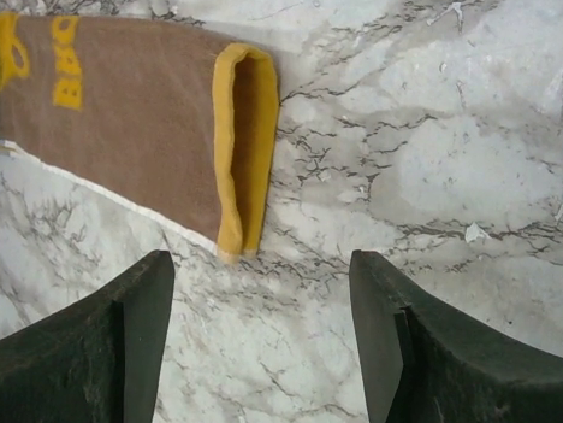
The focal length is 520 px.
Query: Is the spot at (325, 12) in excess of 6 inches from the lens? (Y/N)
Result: Y
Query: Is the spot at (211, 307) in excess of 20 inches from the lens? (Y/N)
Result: N
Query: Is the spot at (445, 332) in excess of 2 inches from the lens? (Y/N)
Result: Y
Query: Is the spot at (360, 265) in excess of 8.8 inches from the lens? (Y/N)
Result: N
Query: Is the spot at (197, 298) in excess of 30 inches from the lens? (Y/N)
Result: N
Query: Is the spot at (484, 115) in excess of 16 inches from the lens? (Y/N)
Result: N
